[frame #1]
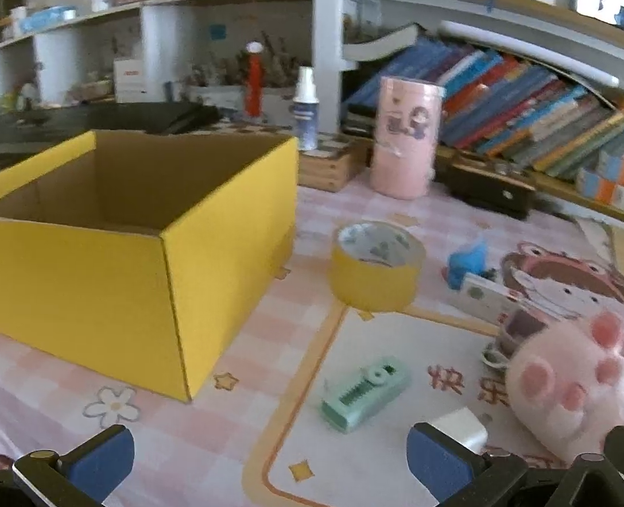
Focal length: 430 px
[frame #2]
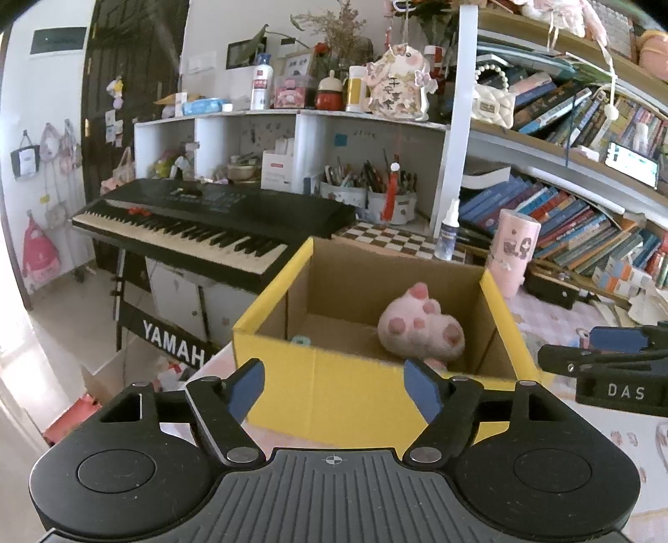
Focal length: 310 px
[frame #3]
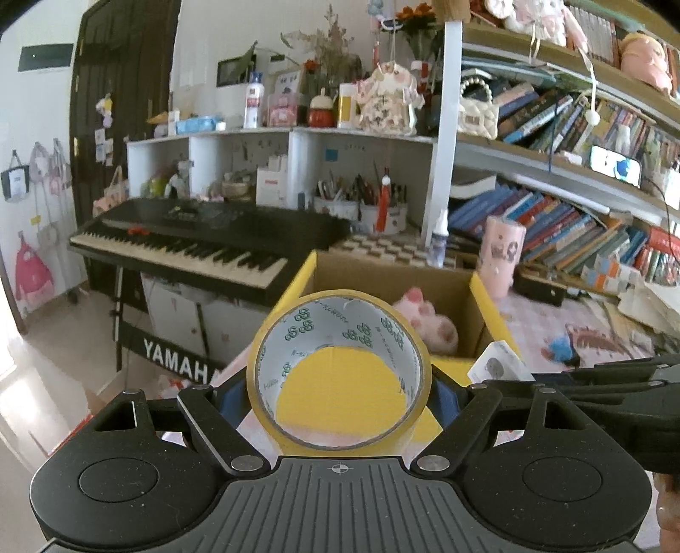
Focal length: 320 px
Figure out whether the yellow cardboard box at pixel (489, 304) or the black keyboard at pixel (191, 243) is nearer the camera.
yellow cardboard box

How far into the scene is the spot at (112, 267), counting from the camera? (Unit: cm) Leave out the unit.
170.1

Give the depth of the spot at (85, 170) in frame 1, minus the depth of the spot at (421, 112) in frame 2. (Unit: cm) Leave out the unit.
-14.0

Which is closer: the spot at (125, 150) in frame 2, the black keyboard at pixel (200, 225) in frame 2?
black keyboard at pixel (200, 225) in frame 2

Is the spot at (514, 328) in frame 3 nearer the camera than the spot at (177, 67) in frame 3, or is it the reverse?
spot at (514, 328) in frame 3

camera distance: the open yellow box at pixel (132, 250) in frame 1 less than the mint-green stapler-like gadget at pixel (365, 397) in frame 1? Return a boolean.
true

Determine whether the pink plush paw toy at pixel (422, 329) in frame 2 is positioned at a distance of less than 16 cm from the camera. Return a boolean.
false

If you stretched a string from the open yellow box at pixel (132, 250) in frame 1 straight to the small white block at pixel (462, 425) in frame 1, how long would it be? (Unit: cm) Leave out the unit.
20.0

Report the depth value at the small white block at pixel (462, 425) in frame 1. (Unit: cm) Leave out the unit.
21.6

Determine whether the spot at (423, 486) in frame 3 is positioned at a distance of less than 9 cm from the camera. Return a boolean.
true

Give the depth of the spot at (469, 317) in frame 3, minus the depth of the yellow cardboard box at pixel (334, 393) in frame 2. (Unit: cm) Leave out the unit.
18.8

